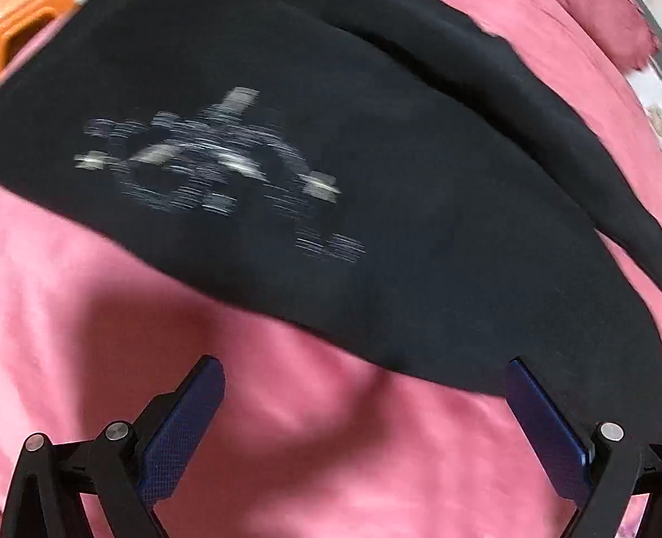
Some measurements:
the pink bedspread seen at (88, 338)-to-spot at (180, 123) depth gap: 1 inch
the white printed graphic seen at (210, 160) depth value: 6 inches
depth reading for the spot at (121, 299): 5 inches
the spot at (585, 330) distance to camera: 9 inches
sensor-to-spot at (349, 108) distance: 7 inches
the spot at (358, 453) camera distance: 6 inches
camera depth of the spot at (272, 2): 7 inches
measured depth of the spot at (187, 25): 6 inches
